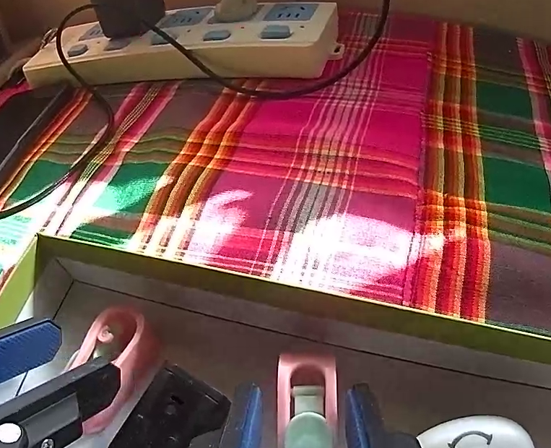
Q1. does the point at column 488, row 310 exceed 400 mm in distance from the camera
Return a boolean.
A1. false

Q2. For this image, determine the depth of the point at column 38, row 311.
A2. 168 mm

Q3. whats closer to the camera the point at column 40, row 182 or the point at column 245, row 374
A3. the point at column 245, row 374

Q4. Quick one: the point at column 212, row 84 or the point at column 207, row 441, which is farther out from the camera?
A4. the point at column 212, row 84

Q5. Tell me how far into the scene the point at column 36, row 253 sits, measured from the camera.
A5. 164 mm

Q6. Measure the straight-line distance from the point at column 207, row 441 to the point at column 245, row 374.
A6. 61 mm

